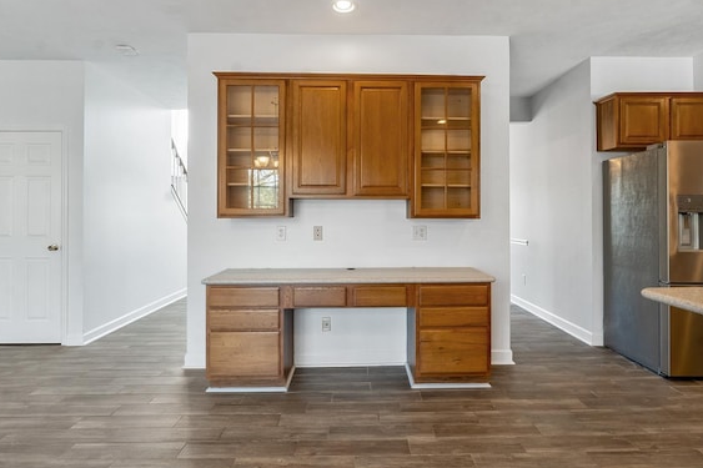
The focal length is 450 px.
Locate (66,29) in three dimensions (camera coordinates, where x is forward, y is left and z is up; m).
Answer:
(3.74, 2.34, 1.69)

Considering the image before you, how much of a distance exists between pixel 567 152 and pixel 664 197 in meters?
1.51

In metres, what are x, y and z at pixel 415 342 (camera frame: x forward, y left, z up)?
(3.24, -0.46, -0.79)

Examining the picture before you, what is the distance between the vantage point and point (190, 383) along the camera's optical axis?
11.2 feet

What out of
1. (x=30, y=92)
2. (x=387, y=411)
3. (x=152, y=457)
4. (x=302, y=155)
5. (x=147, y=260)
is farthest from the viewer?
(x=147, y=260)

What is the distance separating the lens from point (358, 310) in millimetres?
3806

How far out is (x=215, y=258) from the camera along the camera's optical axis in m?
3.82

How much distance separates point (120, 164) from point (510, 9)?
4392mm

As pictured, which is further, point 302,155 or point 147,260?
point 147,260

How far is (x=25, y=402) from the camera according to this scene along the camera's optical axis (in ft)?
10.1

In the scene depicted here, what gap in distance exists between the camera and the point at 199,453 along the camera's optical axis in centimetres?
239

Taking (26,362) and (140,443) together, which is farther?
(26,362)

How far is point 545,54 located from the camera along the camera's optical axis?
13.8ft

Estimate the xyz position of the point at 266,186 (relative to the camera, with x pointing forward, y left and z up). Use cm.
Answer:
(361, 68, 38)

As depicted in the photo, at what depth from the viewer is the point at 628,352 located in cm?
384

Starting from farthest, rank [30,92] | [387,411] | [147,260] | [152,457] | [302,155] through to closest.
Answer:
1. [147,260]
2. [30,92]
3. [302,155]
4. [387,411]
5. [152,457]

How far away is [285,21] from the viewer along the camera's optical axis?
11.7ft

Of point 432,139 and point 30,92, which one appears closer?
point 432,139

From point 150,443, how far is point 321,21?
10.4 ft

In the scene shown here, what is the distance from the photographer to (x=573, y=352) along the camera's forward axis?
407 cm

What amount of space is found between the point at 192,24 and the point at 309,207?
1.73m

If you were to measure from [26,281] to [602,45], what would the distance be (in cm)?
590

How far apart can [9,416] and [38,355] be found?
146 cm
